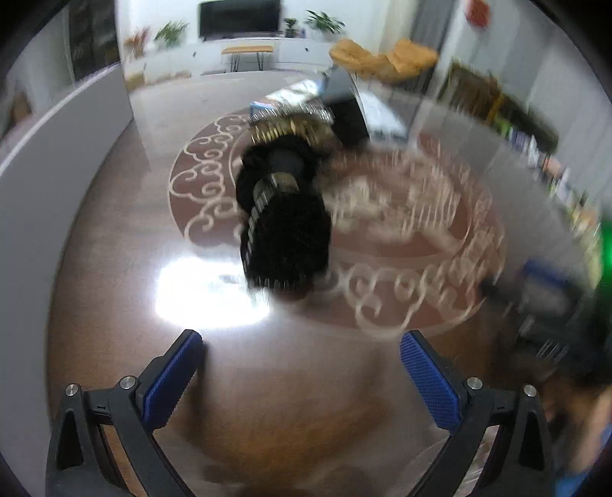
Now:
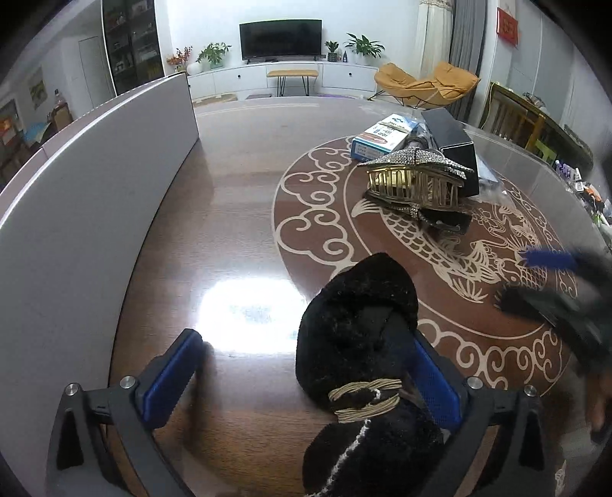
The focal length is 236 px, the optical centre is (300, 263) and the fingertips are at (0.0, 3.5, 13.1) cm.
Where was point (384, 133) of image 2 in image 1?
[285, 96]
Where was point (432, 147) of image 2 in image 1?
[318, 103]
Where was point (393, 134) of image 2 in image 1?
[294, 97]
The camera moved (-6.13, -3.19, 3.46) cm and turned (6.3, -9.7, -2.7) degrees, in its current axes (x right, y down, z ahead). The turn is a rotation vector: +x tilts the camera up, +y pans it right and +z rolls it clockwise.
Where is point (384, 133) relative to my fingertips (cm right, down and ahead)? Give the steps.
Same point in image 1: (285, 96)
Lens distortion: too large to triangulate
Estimated depth ≈ 22.0 cm
Right of the camera ≈ 9.2 cm
Down from the camera ≈ -14.5 cm
From the fingertips = (right, down, depth) − fingertips = (9.2, -14.5, 22.0) − (0.0, 3.5, 13.1) = (9.2, -18.0, 8.9) cm
Would the fingertips close on that exact spot? no
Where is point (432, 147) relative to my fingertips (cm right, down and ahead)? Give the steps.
Same point in image 1: (318, 103)
Lens distortion: too large to triangulate
Estimated depth ≈ 17.4 cm
Right of the camera ≈ 12.3 cm
Down from the camera ≈ -10.8 cm
From the fingertips = (right, down, depth) − fingertips = (12.3, -10.8, 17.4) − (0.0, 3.5, 13.1) = (12.3, -14.3, 4.3) cm
Would the fingertips close on that exact spot? no
